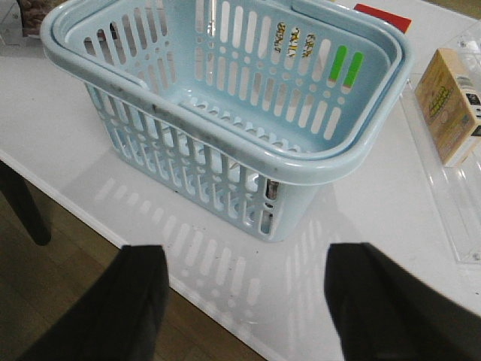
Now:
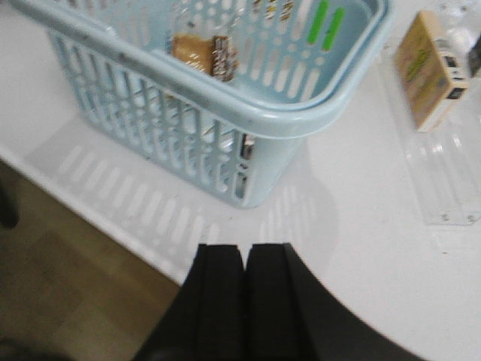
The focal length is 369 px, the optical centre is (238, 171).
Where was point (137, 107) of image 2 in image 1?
[167, 147]
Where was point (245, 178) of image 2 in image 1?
[271, 215]
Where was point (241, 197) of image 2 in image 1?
[267, 232]
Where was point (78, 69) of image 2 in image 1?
[112, 112]
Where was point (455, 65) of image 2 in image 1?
[478, 102]
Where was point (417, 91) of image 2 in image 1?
[441, 127]
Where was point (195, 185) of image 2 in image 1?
[221, 219]
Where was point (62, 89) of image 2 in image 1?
[97, 124]
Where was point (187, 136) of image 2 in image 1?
[214, 175]
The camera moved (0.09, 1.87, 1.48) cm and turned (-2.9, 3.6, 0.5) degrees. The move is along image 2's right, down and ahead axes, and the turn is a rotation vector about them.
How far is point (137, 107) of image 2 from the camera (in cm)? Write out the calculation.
Match in image 1: (167, 147)
Lens distortion: small
Corrected for the turn = (167, 147) rotated by (2.9, -3.6, -0.5) degrees = (142, 128)
Parallax in y = 128 − 107 = 21 px
Pixels from centre = 128 − 171 = -43 px
Depth = (focal length × move down − pixels from centre × move ahead) ÷ parallax = (369 × 1.87 − (-43) × 1.48) ÷ 21 = (690.03 − (-63.64)) ÷ 21 = 753.67 ÷ 21 = 35.9 cm
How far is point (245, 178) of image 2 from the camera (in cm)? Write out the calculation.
Match in image 1: (271, 215)
Lens distortion: small
Corrected for the turn = (271, 215) rotated by (2.9, -3.6, -0.5) degrees = (248, 196)
Parallax in y = 196 − 178 = 18 px
Pixels from centre = 196 − 171 = 25 px
Depth = (focal length × move down − pixels from centre × move ahead) ÷ parallax = (369 × 1.87 − 25 × 1.48) ÷ 18 = (690.03 − 37) ÷ 18 = 653.03 ÷ 18 = 36.3 cm
